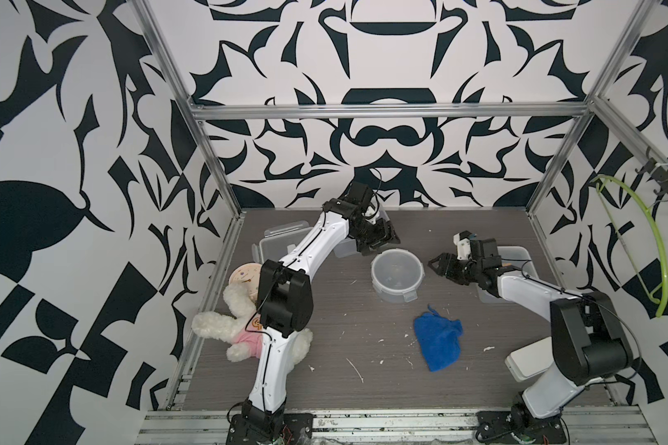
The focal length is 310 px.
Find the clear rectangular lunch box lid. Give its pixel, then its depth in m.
(274, 238), 1.130 m
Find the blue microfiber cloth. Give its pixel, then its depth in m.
(439, 336), 0.859 m
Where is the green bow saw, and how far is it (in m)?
(663, 307), 0.680 m
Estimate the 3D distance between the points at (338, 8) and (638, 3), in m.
0.724
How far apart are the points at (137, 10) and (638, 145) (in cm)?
122.9
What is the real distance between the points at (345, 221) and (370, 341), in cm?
40.3
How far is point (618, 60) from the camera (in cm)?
82.8
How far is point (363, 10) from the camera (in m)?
0.765
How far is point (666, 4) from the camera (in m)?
0.719
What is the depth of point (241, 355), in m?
0.776
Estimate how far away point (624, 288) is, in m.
0.826
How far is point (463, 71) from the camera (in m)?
0.876
